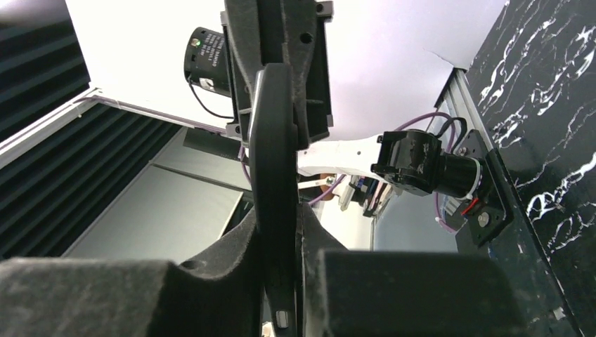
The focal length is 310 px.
[INFO] point x=51, y=199 range from camera: 237.8 cm
[INFO] point x=94, y=71 range from camera: 83.7 cm
[INFO] point x=467, y=46 range from camera: 60.4 cm
[INFO] point x=526, y=186 range from camera: 34.6 cm
[INFO] point x=520, y=101 range from camera: 39.9 cm
